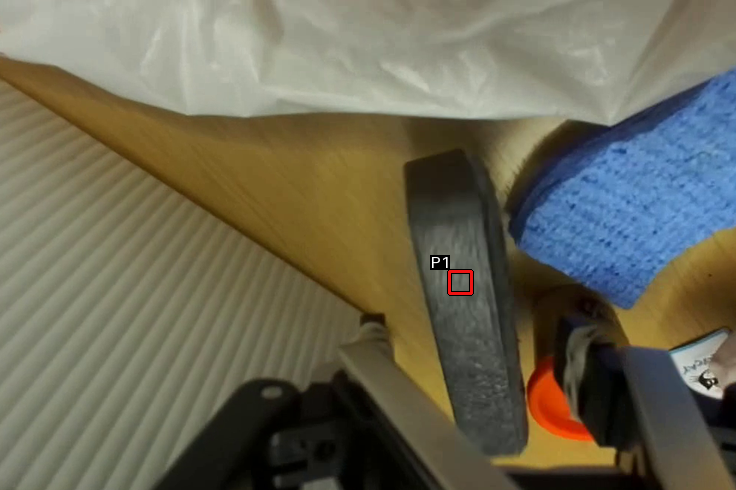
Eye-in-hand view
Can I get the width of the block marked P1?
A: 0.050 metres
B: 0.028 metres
B

